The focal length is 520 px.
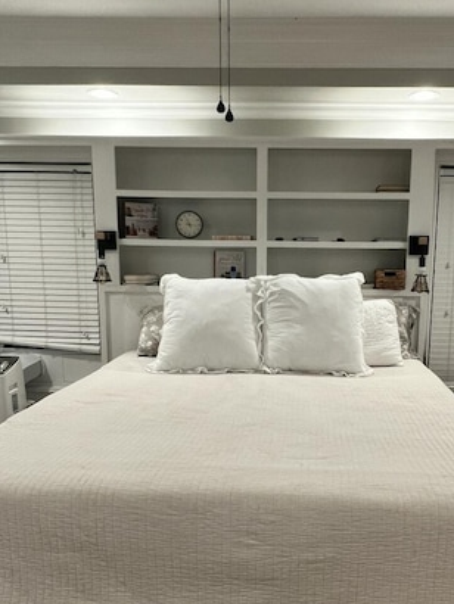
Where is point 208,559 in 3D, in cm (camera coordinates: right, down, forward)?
(-4, 61, 120)

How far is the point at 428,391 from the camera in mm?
2127

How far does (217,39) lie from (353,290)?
1.53m

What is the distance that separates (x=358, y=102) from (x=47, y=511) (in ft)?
9.08

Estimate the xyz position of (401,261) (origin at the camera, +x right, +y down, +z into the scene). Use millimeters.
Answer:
(1130, -251, 3275)

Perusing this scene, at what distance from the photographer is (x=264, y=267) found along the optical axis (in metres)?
3.23

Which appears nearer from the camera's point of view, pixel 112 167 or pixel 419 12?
pixel 419 12

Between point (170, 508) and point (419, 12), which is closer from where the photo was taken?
point (170, 508)

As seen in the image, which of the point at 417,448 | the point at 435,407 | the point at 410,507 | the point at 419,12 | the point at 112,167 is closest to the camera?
the point at 410,507

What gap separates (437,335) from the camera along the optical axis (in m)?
3.31

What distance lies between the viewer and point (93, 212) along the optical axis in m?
3.52

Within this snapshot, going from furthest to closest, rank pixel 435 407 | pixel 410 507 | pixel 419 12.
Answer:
pixel 419 12 > pixel 435 407 > pixel 410 507

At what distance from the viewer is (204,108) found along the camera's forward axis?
3295mm

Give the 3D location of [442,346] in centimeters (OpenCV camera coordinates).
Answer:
(144, 30, 333)

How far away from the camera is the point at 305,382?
2.29 meters

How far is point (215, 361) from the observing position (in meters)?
2.52

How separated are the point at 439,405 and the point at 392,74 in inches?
74.0

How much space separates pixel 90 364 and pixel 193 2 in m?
2.25

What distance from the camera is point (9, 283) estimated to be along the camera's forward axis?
3698 mm

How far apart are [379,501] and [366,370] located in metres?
1.35

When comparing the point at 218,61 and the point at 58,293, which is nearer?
the point at 218,61

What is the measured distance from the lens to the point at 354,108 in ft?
10.4

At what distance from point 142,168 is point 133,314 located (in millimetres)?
963
